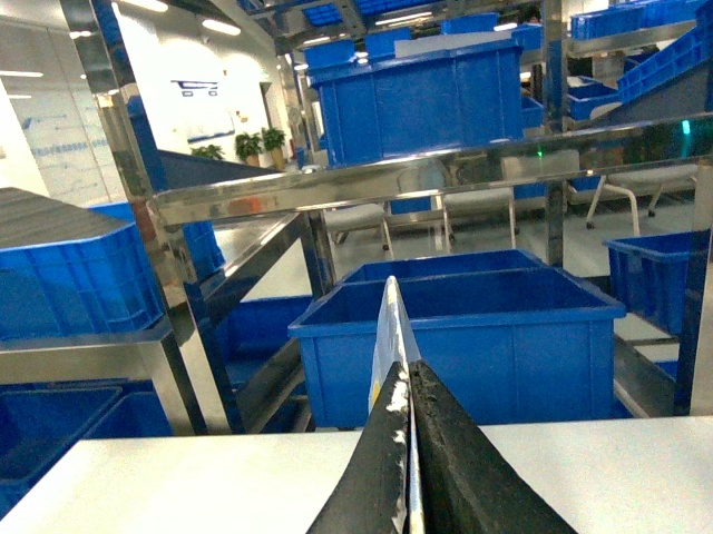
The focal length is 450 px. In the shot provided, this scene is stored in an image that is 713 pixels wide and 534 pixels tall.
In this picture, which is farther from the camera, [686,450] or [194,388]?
[194,388]

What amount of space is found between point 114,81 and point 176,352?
368 mm

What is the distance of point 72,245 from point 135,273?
93mm

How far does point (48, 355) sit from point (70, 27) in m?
0.471

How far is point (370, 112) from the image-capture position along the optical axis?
762 millimetres

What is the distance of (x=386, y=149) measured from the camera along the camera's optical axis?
2.543 feet

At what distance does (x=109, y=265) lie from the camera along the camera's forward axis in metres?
0.671

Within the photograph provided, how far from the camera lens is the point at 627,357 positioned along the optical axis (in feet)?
2.487

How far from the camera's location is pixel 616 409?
0.754m

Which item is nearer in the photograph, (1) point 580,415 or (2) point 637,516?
(2) point 637,516

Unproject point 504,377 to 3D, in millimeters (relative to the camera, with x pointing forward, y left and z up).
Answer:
(639, -198, -145)

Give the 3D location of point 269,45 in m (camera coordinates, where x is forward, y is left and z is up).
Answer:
(1.077, 0.232, 0.559)

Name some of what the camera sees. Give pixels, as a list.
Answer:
- thin sheet [393, 333]

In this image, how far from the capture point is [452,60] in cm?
71.7

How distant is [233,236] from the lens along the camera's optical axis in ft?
3.863

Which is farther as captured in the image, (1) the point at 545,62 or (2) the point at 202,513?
(1) the point at 545,62

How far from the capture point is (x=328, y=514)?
0.061m

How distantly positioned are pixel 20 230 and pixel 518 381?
922mm
